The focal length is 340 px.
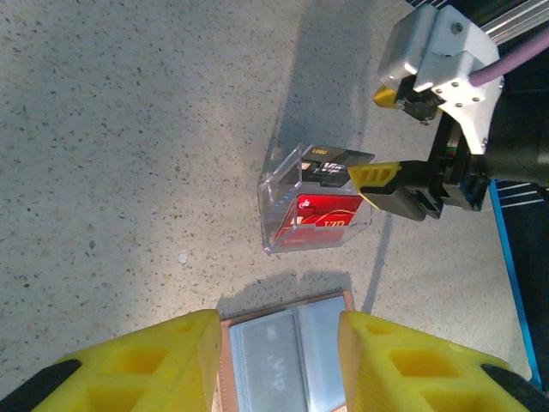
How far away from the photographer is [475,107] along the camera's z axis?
180 millimetres

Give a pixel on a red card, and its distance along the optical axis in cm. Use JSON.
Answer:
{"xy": [325, 215], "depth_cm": 31.3}

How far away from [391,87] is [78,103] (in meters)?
0.209

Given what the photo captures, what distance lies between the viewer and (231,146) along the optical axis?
304 mm

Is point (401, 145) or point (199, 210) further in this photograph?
point (401, 145)

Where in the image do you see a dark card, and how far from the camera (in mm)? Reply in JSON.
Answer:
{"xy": [330, 164], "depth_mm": 306}

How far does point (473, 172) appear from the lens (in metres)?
0.216

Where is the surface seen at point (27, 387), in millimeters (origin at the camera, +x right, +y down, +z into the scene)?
(-42, 31, 56)

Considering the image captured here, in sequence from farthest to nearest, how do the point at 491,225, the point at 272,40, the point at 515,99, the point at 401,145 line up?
the point at 491,225, the point at 401,145, the point at 272,40, the point at 515,99

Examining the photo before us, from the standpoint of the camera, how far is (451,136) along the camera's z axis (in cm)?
20.9

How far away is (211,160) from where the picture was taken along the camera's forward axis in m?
0.289

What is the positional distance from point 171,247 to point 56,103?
12.6 centimetres

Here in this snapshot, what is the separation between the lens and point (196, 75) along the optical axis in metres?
0.297

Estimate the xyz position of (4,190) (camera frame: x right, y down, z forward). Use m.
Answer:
(-0.162, -0.009, 0.198)

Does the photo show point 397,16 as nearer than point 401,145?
No

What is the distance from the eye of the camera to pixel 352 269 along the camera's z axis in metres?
0.371

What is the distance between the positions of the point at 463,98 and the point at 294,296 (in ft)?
0.711

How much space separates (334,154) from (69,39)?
8.70 inches

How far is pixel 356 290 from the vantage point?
36.7 cm
